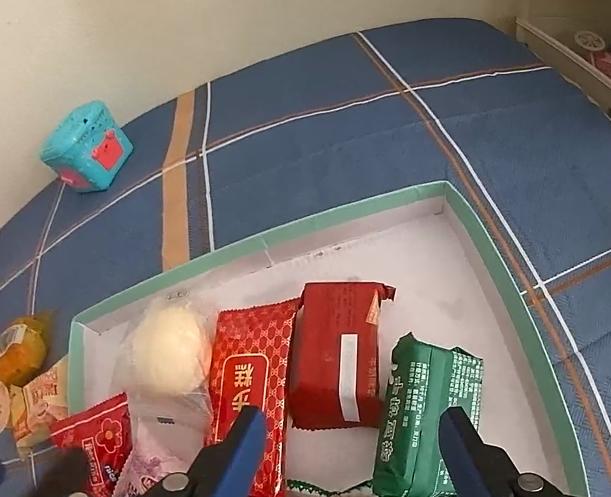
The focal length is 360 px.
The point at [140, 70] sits 39 centimetres from the camera.
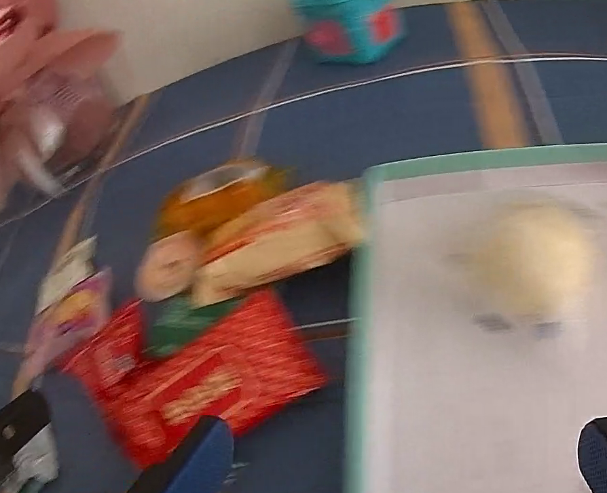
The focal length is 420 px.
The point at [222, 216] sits 25 centimetres from the camera.
